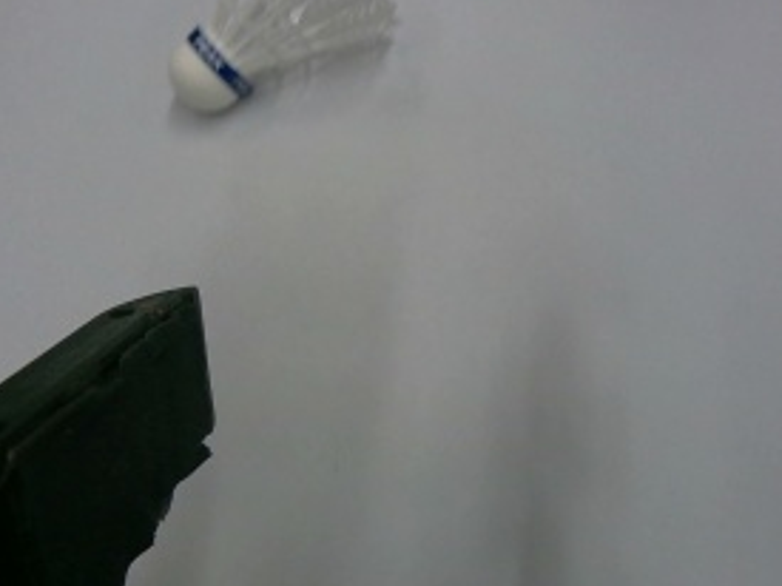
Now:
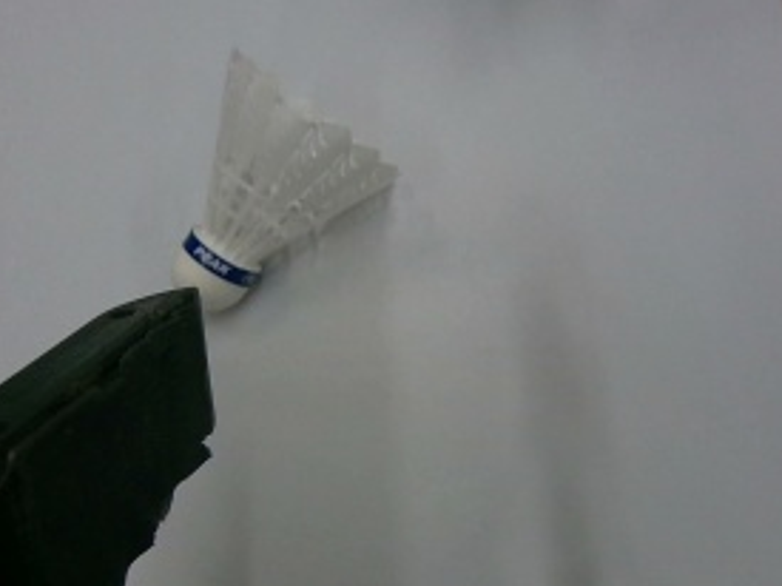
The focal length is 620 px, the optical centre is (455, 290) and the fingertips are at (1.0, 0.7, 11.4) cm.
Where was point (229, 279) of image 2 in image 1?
[221, 75]
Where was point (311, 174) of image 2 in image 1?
[333, 9]
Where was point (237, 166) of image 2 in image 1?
out of view
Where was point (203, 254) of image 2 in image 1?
[201, 45]
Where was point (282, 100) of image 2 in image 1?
out of view
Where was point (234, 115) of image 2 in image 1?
out of view
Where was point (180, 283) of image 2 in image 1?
[177, 77]
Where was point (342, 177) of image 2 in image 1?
[358, 19]
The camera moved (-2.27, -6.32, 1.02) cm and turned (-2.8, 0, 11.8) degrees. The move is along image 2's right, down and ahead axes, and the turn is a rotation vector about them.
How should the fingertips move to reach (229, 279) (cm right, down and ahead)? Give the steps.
Match in image 1: (221, 75)
Lens distortion: small
With the camera's turn undone = (221, 75) rotated by (2.8, 0, -11.8) degrees = (174, 94)
Disparity in y = 94 − 279 = -185 px
Pixels from centre = 94 − 290 = -196 px
Depth = (focal length × move down − pixels from centre × move ahead) ÷ disparity = (620 × (-6.32) − (-196) × 1.02) ÷ (-185) = (-3918.4 − (-199.92)) ÷ (-185) = -3718.48 ÷ (-185) = 20.1 cm
Right of the camera = (x − centre x) × depth ÷ focal length = (229 − 455) × 20.1 ÷ 620 = -7.3 cm
Down from the camera = (y − centre y) × depth ÷ focal length = (279 − 290) × 20.1 ÷ 620 = -0.4 cm
Offset = (right, down, depth) − fingertips = (-7.3, -0.4, 20.1) − (1.0, 0.7, 11.4) = (-8.3, -1.1, 8.7) cm
Between the fingers? no
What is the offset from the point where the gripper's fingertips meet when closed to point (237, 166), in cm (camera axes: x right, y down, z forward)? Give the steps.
Match in image 1: out of view, so can't triangulate
Estimated depth ≈ 18.7 cm
Right of the camera = (x − centre x) × depth ÷ focal length = (237 − 455) × 18.7 ÷ 620 = -6.6 cm
Down from the camera = (y − centre y) × depth ÷ focal length = (166 − 290) × 18.7 ÷ 620 = -3.7 cm
Offset = (right, down, depth) − fingertips = (-6.6, -3.7, 18.7) − (1.0, 0.7, 11.4) = (-7.6, -4.4, 7.3) cm
Between the fingers? no
